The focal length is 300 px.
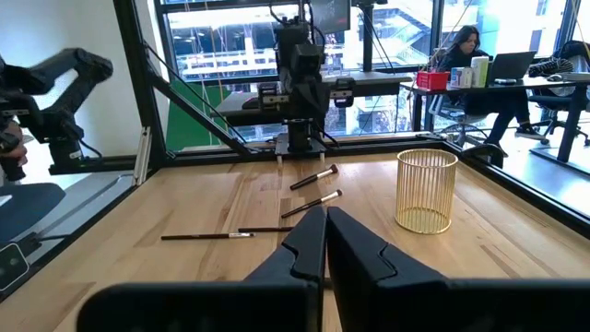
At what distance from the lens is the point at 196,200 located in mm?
570

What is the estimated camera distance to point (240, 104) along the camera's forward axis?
121.8cm

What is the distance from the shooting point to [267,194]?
579 millimetres

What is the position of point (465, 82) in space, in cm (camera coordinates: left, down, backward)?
(-121.4, -62.6, -220.9)

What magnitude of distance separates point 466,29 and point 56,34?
3590 millimetres

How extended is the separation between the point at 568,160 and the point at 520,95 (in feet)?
2.69

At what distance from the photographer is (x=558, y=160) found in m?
2.74

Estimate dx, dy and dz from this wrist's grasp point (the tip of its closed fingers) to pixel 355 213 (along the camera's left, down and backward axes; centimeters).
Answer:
(-7.8, 5.7, -38.1)

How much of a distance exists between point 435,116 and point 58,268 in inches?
128.12

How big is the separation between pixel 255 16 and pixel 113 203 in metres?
3.26

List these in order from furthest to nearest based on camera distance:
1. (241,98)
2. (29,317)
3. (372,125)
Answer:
1. (372,125)
2. (241,98)
3. (29,317)

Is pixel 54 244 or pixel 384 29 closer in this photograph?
pixel 54 244

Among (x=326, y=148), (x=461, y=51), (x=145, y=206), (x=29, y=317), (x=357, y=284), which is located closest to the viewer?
(x=357, y=284)

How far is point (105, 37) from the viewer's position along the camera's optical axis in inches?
97.86

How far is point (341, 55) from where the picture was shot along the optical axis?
3265mm

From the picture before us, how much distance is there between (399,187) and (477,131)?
298.0 cm

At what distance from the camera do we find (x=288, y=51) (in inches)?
22.34

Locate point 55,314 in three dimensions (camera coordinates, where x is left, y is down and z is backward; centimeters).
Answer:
(26.6, 16.0, -32.2)

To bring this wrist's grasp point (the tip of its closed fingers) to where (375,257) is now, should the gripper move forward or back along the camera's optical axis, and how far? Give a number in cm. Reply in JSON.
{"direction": "back", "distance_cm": 4.1}

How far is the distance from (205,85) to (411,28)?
2.48m

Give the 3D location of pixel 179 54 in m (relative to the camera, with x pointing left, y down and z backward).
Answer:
(1.372, -1.265, -3.364)

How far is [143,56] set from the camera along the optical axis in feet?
2.22

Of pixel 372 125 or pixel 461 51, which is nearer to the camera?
pixel 461 51

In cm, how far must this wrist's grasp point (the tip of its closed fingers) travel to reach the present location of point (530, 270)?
35.9

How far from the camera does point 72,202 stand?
1.911ft

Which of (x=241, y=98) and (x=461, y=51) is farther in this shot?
(x=461, y=51)

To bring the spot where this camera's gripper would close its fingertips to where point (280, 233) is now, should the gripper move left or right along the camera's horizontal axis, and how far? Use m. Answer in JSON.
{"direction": "left", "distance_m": 0.041}
